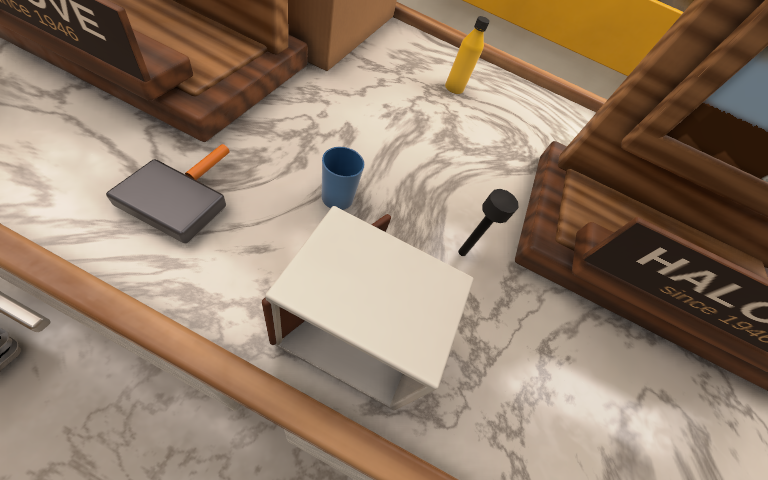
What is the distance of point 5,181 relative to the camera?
47.9cm

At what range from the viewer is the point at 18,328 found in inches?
40.99

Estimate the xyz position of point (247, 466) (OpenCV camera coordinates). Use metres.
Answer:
(-0.399, 0.663, 0.983)

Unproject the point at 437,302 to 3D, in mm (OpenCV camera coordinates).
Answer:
(55, 64, 346)

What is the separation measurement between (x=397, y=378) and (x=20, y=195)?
58.4cm

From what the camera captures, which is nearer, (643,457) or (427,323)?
(427,323)

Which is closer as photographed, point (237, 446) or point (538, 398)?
point (538, 398)

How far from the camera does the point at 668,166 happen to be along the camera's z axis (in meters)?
0.58

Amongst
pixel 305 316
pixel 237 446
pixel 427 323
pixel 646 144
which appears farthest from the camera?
pixel 237 446

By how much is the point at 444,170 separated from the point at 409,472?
0.53 meters

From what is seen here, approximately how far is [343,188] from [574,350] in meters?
0.45

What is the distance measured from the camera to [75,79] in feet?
2.00

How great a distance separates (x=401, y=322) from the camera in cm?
32.6

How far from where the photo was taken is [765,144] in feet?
1.66

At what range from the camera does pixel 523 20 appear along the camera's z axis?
2.02m

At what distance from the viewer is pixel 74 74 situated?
1.982 feet

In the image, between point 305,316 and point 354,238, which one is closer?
point 305,316

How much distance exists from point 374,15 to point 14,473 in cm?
151.7

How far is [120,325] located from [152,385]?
0.85 meters

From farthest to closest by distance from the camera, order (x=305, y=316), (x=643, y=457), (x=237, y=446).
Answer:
(x=237, y=446) > (x=643, y=457) > (x=305, y=316)

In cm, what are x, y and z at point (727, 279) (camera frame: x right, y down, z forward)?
(43.9, 5.0, 42.9)

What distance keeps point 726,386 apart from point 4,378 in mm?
1724

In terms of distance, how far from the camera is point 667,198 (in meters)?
0.65
